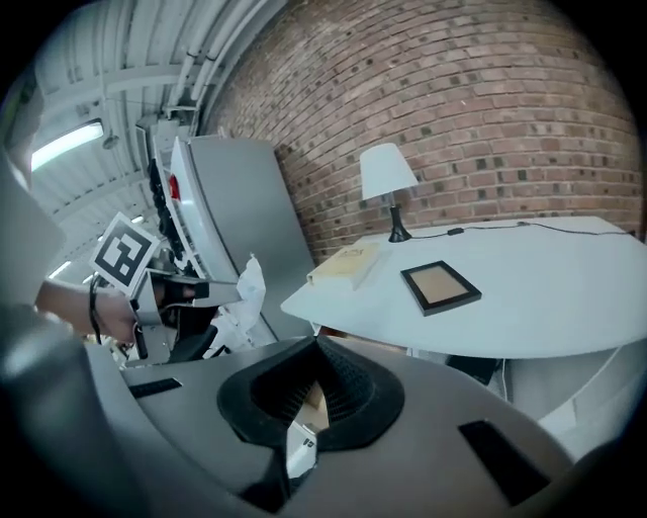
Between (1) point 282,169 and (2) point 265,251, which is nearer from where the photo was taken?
(2) point 265,251

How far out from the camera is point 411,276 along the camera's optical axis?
1.047 ft

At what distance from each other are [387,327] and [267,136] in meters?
1.271

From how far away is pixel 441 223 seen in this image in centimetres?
56.7

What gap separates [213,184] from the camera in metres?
0.579

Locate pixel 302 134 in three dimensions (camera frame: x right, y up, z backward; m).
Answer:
(-0.100, 0.729, -0.738)

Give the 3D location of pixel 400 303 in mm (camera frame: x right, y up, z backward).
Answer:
(160, -85, -277)

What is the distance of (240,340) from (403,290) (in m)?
1.780

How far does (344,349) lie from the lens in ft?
0.282

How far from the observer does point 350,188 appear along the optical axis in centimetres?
75.0

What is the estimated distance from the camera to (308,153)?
782 millimetres

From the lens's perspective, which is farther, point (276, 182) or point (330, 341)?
point (276, 182)

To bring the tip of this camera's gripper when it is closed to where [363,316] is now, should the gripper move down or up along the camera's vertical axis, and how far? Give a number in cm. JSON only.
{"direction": "down", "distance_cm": 5.8}

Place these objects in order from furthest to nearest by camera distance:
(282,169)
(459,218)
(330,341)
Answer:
(282,169) > (459,218) > (330,341)

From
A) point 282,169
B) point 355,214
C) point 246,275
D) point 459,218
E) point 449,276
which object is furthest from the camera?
point 282,169

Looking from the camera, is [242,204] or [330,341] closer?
[330,341]

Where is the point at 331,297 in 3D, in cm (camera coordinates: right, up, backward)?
(2.8, -9.8, -38.6)

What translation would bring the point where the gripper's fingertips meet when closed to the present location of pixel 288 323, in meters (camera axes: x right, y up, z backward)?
(-0.182, -0.328, -0.767)

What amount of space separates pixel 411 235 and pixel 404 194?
19.3 centimetres

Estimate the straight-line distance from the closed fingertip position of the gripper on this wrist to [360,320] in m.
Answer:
0.204

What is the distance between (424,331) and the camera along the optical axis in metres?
0.200

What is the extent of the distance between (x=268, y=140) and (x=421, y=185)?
1.011 m

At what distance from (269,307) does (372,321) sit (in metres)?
0.654

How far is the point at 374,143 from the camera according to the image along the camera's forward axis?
576 millimetres

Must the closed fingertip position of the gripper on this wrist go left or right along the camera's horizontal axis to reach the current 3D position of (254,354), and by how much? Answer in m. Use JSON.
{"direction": "left", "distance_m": 0.031}

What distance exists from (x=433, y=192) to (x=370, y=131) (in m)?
0.392

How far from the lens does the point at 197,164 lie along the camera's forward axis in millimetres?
511
